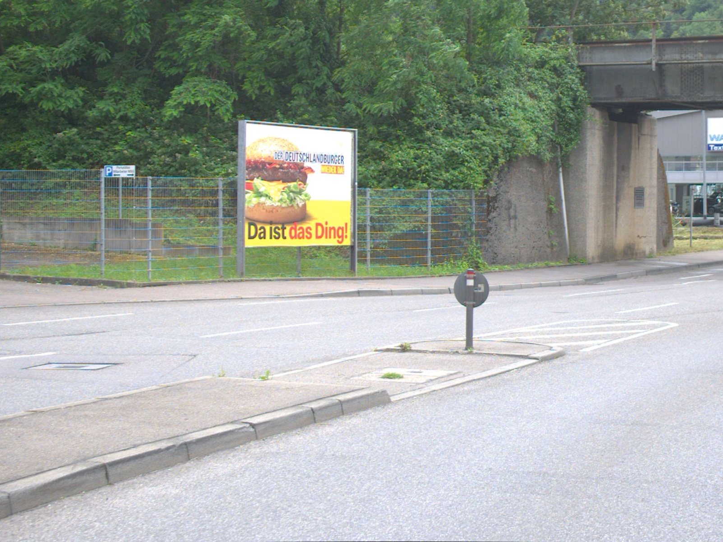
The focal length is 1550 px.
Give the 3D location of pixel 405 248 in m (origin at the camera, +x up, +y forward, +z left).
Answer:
(0.57, 38.63, -1.09)

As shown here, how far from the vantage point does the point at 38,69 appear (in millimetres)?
43884

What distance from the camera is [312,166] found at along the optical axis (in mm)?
33486

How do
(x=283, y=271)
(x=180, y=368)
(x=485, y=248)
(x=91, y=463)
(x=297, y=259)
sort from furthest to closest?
1. (x=485, y=248)
2. (x=297, y=259)
3. (x=283, y=271)
4. (x=180, y=368)
5. (x=91, y=463)

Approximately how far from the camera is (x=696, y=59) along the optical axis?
1647 inches

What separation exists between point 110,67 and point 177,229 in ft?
29.9

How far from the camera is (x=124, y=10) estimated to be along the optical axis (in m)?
42.2

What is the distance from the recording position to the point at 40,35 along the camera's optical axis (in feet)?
152

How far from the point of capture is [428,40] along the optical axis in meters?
39.5

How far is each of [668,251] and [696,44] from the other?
8.07m

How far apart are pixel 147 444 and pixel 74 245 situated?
29.9 metres

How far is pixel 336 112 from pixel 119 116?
5.85 meters

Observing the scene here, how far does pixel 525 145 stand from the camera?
40.5 metres

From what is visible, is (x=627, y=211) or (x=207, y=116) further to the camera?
(x=627, y=211)

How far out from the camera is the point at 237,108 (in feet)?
131

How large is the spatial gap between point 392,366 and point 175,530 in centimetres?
828

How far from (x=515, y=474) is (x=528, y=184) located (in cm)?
3150

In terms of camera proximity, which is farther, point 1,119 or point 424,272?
point 1,119

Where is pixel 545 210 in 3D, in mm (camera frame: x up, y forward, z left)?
(1622, 41667, -4967)

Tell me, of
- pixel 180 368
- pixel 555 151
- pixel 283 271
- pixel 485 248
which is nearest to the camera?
pixel 180 368

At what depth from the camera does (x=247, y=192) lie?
131 feet

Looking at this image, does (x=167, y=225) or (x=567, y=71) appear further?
(x=567, y=71)

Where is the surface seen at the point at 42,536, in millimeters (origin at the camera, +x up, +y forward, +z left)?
(-1300, 7669, 1574)
